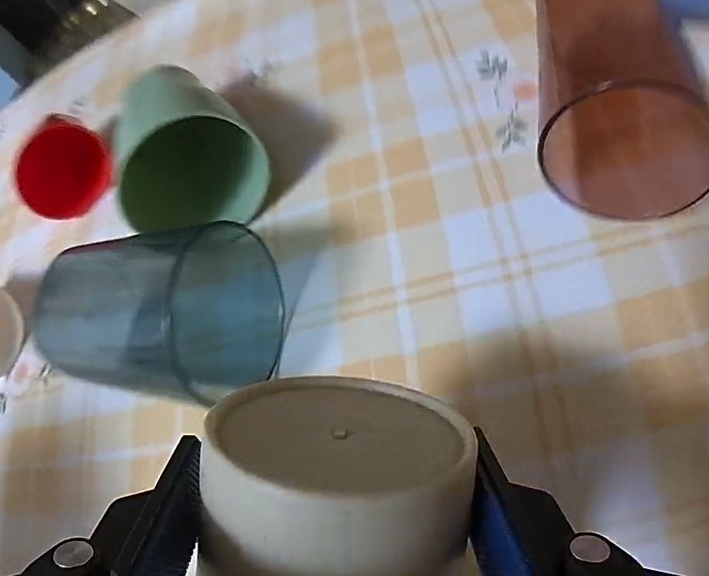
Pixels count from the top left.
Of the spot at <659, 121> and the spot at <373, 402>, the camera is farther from the spot at <659, 121>.
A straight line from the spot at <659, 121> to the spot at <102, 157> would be 12.4 inches long.
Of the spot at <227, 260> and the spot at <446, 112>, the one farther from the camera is the spot at <446, 112>.
